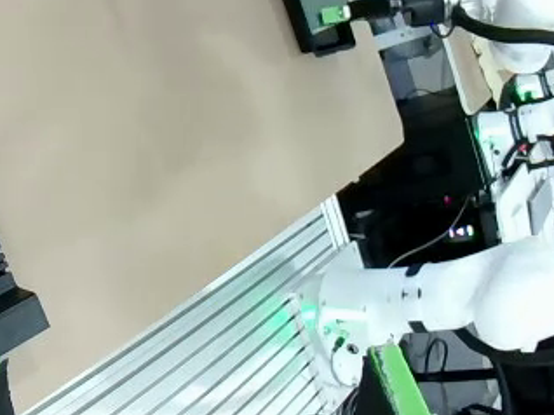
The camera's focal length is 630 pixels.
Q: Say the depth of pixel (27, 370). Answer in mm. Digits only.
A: 480
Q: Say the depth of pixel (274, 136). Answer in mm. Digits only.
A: 817
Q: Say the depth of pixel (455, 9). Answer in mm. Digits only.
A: 848
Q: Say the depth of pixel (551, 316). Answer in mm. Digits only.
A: 848
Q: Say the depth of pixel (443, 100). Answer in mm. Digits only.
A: 2180
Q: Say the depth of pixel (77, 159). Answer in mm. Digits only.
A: 560
